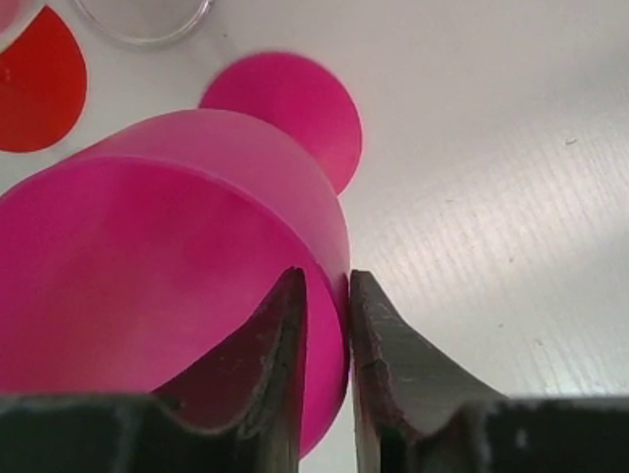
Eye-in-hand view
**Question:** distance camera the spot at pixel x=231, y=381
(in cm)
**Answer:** approx. 8 centimeters

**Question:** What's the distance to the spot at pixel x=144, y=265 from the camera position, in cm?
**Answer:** approx. 19 centimeters

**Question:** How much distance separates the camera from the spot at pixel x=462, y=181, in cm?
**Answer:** approx. 28 centimeters

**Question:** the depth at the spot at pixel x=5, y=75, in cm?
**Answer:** approx. 28 centimeters

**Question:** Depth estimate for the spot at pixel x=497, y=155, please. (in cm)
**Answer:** approx. 28 centimeters

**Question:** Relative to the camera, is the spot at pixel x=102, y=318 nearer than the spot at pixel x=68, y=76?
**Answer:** yes

